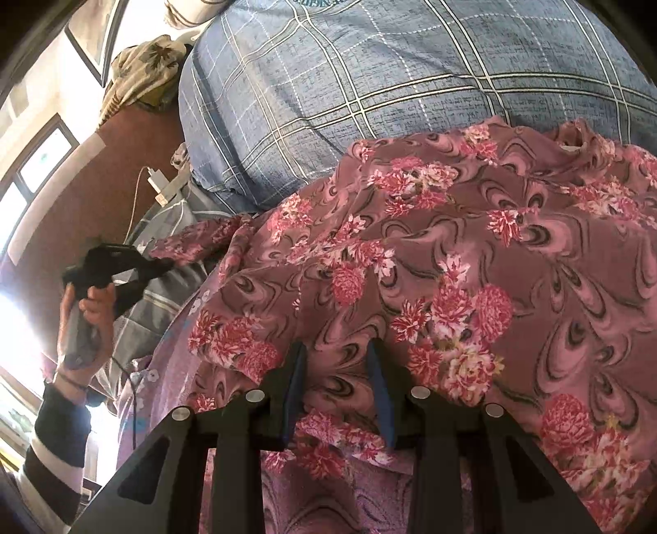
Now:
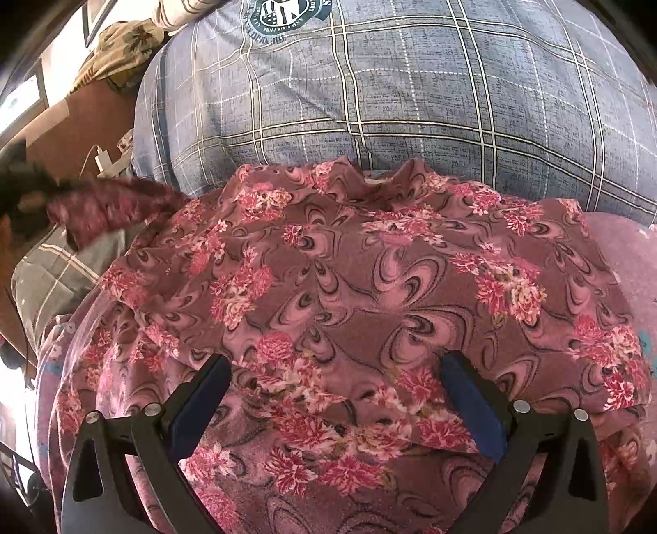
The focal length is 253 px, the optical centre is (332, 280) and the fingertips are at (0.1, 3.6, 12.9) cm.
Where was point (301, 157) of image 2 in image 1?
[423, 126]
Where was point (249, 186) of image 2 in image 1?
[385, 164]
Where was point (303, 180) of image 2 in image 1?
[458, 150]
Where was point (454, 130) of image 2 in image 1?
[588, 84]
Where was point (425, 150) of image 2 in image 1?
[566, 107]
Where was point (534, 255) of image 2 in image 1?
out of view
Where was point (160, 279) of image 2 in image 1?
[288, 320]
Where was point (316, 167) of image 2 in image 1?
[466, 132]
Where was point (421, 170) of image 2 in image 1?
[592, 132]
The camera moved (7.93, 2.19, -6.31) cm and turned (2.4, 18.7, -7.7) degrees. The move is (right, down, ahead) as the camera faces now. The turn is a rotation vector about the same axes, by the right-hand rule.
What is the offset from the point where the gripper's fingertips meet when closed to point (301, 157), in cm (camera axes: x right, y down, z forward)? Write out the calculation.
In image 1: (423, 126)
Lens distortion: too large to triangulate
Estimated depth ≈ 30.2 cm
Right of the camera ≈ -4.1 cm
Down from the camera ≈ -16.1 cm
Offset = (right, down, depth) - fingertips = (-4.1, -16.1, 30.2) - (0.1, 3.6, 12.9) = (-4.2, -19.7, 17.3) cm
Is that point where the fingertips would close? no
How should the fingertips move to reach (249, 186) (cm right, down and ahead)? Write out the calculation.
In image 1: (385, 164)
Lens distortion: too large to triangulate
Estimated depth ≈ 24.3 cm
Right of the camera ≈ -8.7 cm
Down from the camera ≈ -9.9 cm
Offset = (right, down, depth) - fingertips = (-8.7, -9.9, 24.3) - (0.1, 3.6, 12.9) = (-8.8, -13.5, 11.4) cm
Is that point where the fingertips would close? no
